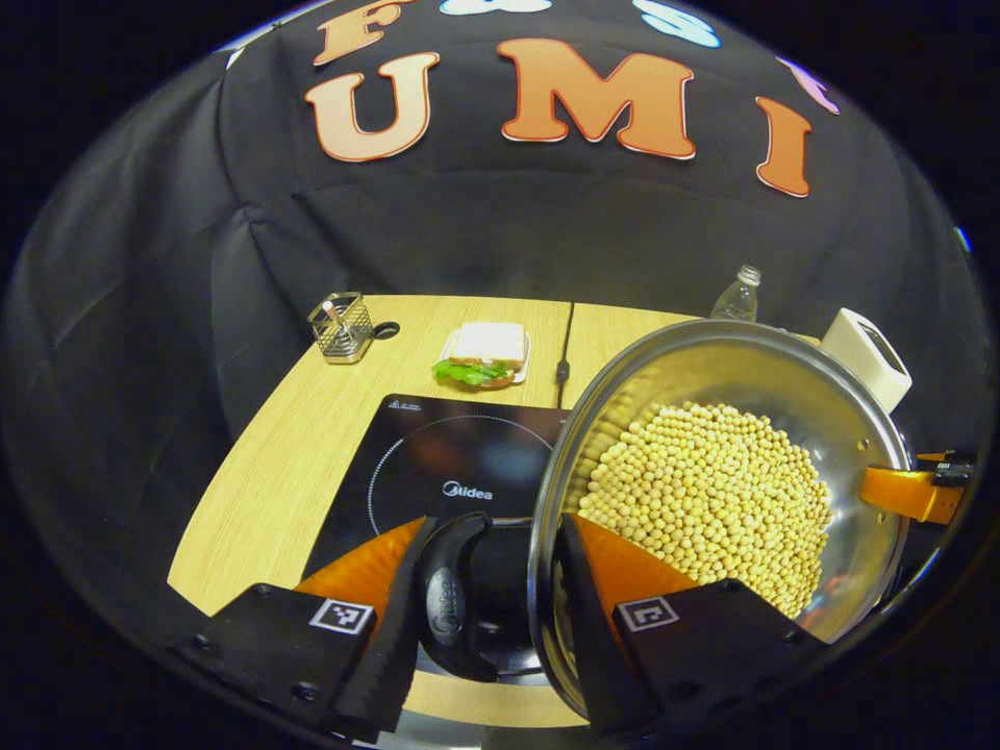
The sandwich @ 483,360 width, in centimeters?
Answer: ~10.3 cm.
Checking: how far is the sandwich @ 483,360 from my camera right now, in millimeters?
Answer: ~411 mm.
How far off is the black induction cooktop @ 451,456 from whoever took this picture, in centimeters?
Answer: ~29.2 cm.
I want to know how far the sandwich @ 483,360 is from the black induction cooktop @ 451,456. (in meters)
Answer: ~0.162 m.
